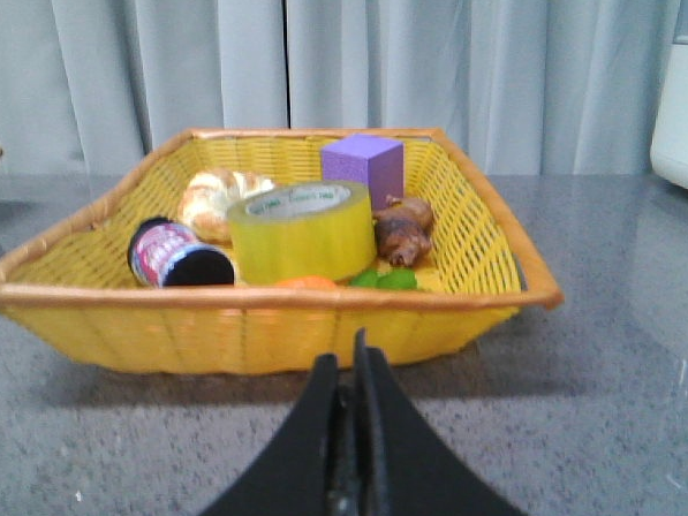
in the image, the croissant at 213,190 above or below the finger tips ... above
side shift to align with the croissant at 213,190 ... 5 inches to the left
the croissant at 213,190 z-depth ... 20 inches
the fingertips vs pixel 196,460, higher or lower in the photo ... higher
